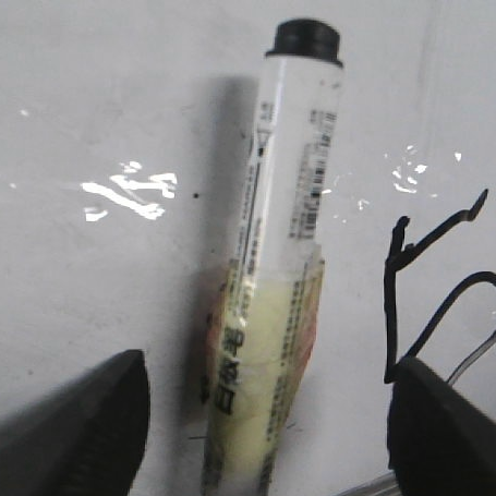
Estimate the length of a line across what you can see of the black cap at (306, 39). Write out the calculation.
True span ≈ 1.2 cm
Opposite edges: (276, 35), (338, 45)
Span in the image = √((338 − 276)² + (45 − 35)²) = 63 px
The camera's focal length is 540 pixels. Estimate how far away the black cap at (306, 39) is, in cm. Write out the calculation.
Depth = focal length × true span ÷ span in the image = 540 × 1.2 ÷ 63 = 10.3 cm
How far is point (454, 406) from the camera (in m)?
0.09
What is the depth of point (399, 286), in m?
0.16
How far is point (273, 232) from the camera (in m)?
0.10
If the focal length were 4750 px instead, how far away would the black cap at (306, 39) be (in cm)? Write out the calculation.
Depth = focal length × true span ÷ span in the image = 4750 × 1.2 ÷ 63 = 90.5 cm
